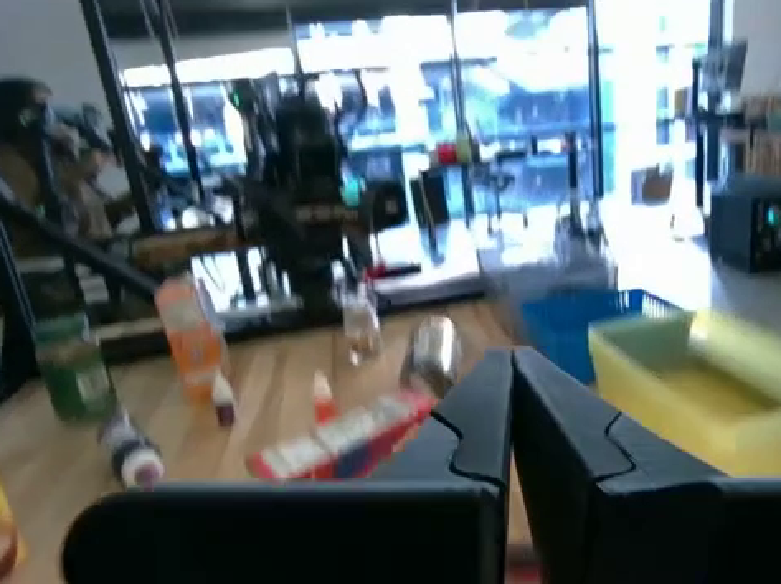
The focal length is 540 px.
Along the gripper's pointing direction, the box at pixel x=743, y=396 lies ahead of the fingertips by 30.9 cm.
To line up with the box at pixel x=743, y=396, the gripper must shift right.
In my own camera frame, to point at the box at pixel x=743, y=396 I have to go down.
